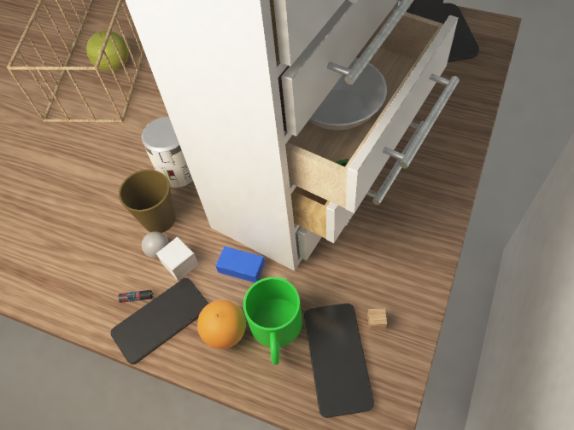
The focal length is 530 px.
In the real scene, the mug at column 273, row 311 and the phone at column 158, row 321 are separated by seven inches, point to point.
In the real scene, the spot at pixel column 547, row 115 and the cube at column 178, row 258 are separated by seventy-five inches, point to point.
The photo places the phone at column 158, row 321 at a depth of thirty-two inches.
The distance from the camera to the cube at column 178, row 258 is thirty-two inches.
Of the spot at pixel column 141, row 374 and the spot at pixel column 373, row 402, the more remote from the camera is the spot at pixel column 141, row 374.
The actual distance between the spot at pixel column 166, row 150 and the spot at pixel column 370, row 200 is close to fourteen inches.
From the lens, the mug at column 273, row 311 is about thirty-two inches away.
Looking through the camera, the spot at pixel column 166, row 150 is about thirty-four inches away.
